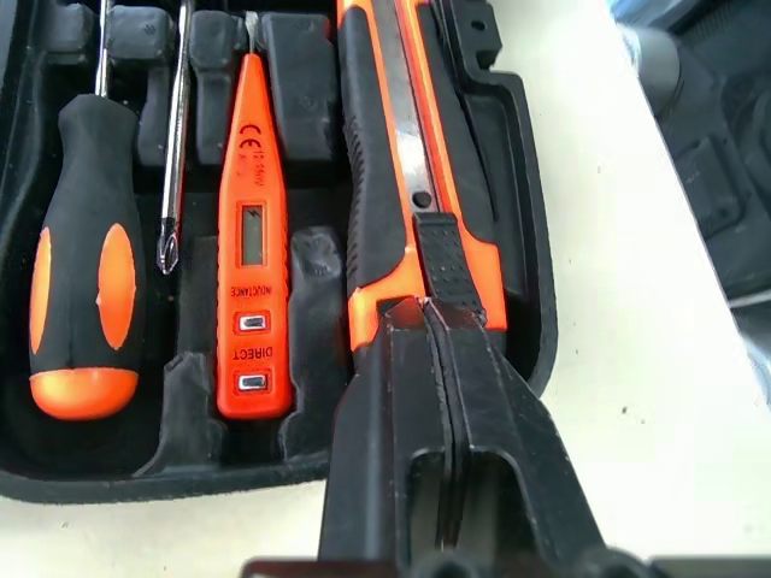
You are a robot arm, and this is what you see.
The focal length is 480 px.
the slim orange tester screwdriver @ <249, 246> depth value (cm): 12
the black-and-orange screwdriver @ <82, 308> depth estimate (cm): 11
